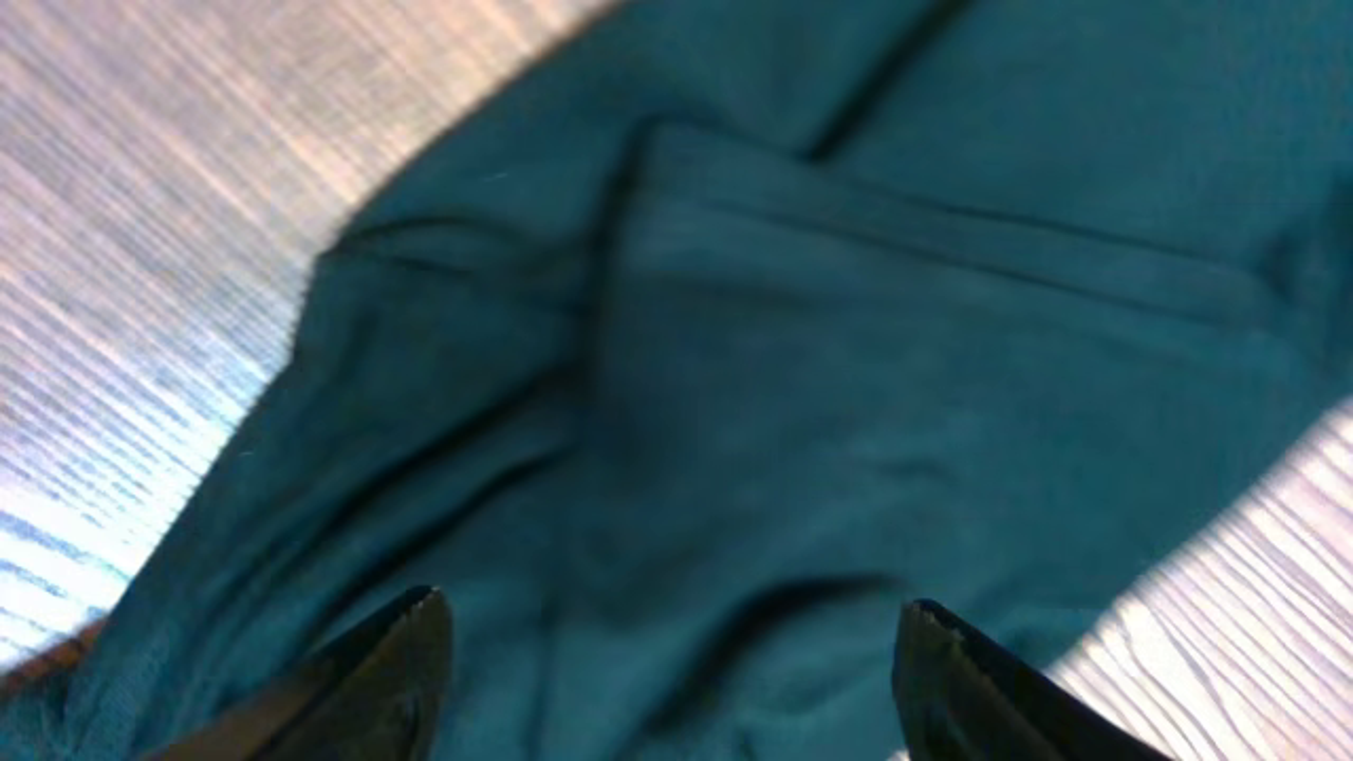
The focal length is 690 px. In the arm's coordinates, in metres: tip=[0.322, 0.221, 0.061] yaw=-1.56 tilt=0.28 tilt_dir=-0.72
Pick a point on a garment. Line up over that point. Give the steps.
Garment: at (829, 324)
Going straight down, the gripper lands at: (617, 452)
Offset right in the image ≈ 0.049 m
Offset up in the image ≈ 0.030 m
Image right, in the arm's axes = (cos(yaw), sin(yaw)) = (cos(-1.56), sin(-1.56)) = (0.011, -1.000)
Image up, in the arm's axes = (-sin(yaw), cos(yaw)) = (1.000, 0.011)
Move = offset right * image right + offset up * image up = 0.049 * (0.011, -1.000) + 0.030 * (1.000, 0.011) = (0.031, -0.049) m
Target = tip + move = (0.322, 0.221) + (0.031, -0.049) = (0.353, 0.172) m
Distance to move = sqrt(0.031^2 + (-0.049)^2) = 0.058 m
Lined up before moving (within 0.02 m)? 0.058 >= 0.02, so no
